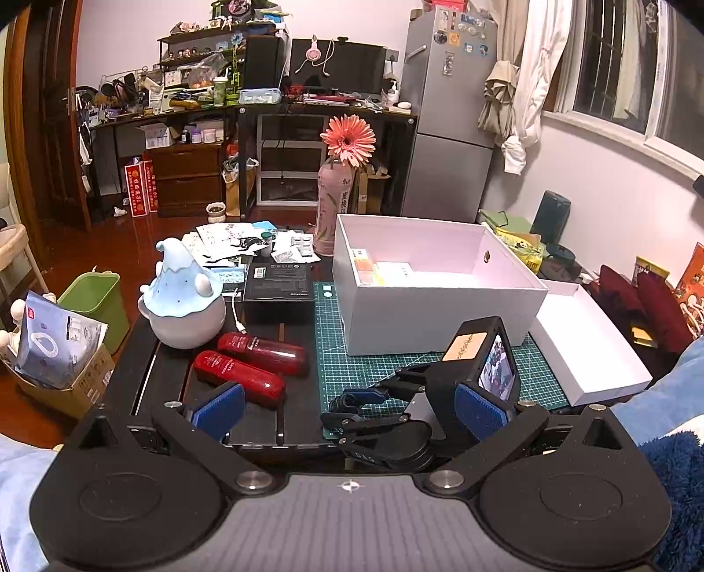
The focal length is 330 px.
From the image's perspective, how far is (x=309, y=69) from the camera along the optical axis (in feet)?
5.36

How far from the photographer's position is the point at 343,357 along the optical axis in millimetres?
427

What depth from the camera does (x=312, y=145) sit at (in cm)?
191.3

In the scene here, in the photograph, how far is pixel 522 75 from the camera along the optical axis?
3.800 ft

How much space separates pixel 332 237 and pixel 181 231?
1522 mm

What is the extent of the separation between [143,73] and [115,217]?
1.06m

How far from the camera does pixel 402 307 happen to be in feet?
1.28

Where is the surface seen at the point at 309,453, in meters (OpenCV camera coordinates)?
(-0.044, 0.155, 0.322)

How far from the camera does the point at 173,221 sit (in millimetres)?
1838

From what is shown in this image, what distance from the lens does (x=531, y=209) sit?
1.51 m

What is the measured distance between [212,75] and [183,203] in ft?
2.80

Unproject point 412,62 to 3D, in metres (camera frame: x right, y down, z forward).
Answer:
(0.370, -1.483, 1.548)

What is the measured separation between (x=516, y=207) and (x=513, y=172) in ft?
0.80

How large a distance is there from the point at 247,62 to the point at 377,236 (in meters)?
1.56

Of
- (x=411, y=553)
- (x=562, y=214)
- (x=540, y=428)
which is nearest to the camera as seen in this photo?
(x=411, y=553)

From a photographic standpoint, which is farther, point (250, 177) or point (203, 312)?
point (250, 177)

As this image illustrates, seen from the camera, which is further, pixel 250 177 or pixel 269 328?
pixel 250 177

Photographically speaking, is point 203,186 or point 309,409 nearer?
point 309,409

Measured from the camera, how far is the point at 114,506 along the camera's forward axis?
4.1 centimetres

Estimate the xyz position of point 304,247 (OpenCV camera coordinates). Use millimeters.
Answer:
(-92, -120, 639)

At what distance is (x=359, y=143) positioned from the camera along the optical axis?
1.689ft

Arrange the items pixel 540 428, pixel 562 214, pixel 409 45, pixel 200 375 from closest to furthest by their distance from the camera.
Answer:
1. pixel 540 428
2. pixel 200 375
3. pixel 562 214
4. pixel 409 45

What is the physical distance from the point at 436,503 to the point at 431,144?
190.2cm
